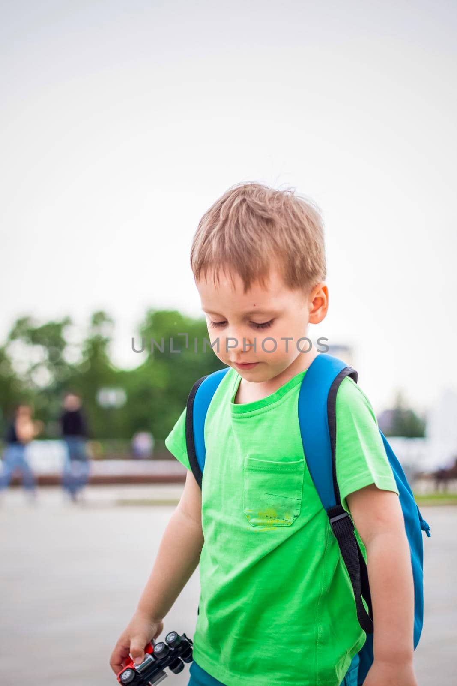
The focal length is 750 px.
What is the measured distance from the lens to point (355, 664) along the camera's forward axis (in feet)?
5.31

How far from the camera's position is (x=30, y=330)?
5900 cm

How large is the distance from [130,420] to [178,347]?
179 ft

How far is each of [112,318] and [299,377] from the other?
5887 cm

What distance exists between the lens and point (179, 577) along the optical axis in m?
1.92

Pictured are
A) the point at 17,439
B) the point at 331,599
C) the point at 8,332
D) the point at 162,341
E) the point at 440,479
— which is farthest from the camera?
the point at 8,332

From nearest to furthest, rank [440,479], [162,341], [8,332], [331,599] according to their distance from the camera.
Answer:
[331,599] < [162,341] < [440,479] < [8,332]

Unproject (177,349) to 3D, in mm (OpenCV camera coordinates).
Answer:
(-169, 21, 2498)

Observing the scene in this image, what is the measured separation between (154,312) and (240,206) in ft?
197

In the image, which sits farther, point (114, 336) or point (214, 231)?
point (114, 336)

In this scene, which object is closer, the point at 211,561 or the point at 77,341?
the point at 211,561

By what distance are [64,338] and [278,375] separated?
59250 millimetres

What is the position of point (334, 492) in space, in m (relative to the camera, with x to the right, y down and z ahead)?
(0.22, 0.30, 1.52)

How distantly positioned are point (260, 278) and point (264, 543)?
56 centimetres

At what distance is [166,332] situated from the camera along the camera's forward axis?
5453cm

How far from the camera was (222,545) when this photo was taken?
1.66m

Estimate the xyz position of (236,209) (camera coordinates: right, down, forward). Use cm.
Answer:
(2, -30, 167)

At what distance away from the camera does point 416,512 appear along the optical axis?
5.17 ft

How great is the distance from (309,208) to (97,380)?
5625 centimetres

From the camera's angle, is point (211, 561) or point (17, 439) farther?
point (17, 439)

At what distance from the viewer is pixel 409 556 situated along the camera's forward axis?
1.46m

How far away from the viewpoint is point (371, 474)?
4.78 ft

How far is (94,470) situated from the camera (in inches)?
1030
